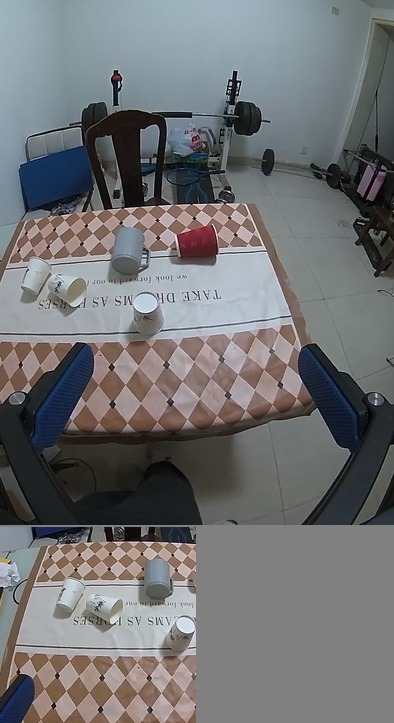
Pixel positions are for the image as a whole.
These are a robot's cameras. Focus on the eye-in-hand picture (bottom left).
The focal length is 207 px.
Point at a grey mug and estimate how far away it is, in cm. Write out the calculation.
Pixel: (158, 578)
Endpoints: (153, 558), (161, 599)
Apparent span = √((161 − 153)² + (599 − 558)²) = 42 px
True span ≈ 13.2 cm
Depth = focal length × true span / apparent span = 207 × 13.2 / 42 = 65.1 cm
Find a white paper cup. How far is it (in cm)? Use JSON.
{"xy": [180, 634], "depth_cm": 49.4}
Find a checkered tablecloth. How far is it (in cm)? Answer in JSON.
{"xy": [116, 690], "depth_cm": 49.4}
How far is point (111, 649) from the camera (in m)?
0.559
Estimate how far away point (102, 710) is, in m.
0.466
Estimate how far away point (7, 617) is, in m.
0.624
